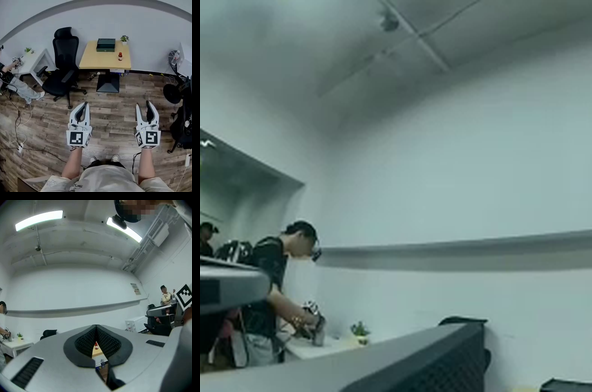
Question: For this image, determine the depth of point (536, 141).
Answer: 138 centimeters

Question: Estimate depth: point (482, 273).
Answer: 153 centimeters

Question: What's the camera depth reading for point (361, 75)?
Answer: 302 centimeters

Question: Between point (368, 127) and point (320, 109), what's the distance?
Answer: 98 centimeters

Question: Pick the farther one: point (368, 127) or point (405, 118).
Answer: point (368, 127)

